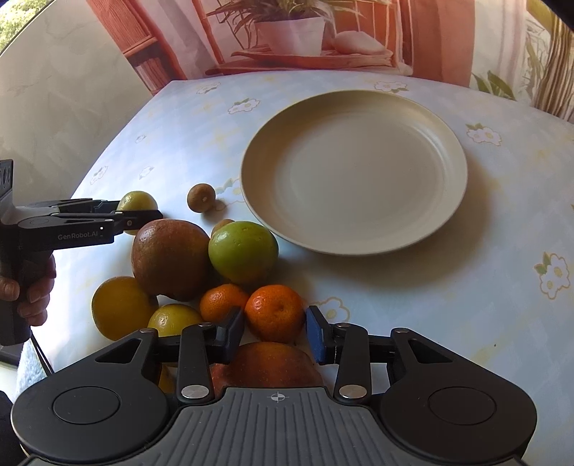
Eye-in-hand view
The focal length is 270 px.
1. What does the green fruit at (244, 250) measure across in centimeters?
Approximately 4.5 cm.
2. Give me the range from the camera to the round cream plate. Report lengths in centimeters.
Approximately 22.3 cm.
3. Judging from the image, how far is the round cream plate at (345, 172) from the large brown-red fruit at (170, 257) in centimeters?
Approximately 15.9 cm.
